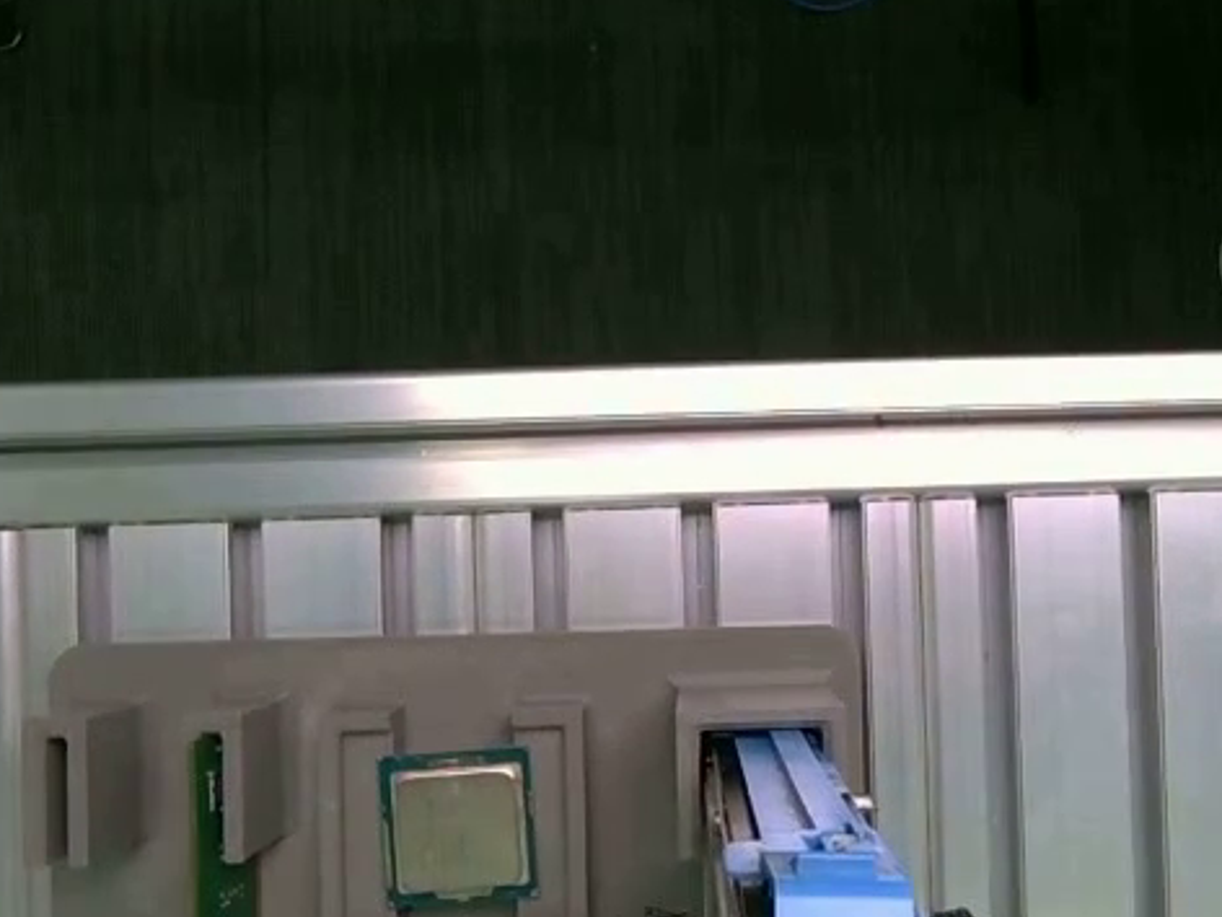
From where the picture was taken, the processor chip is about 10 in away.
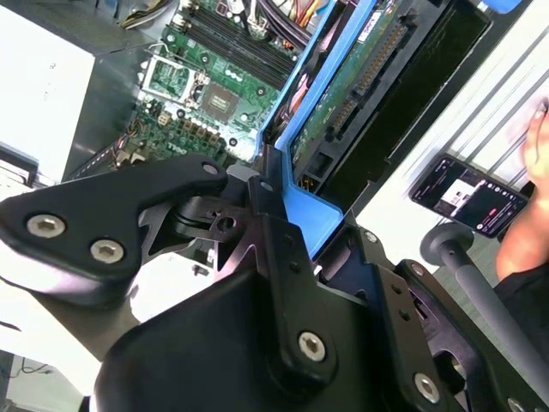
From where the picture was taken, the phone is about 19 in away.
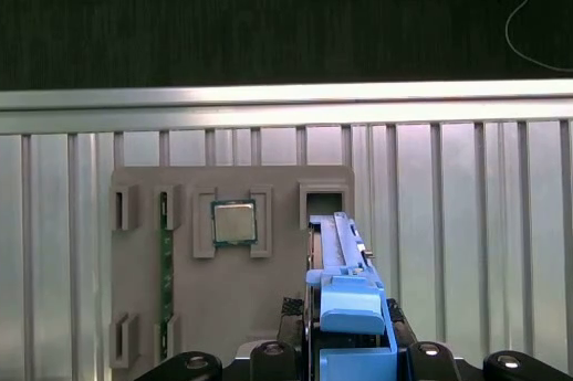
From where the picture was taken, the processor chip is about 14 in away.
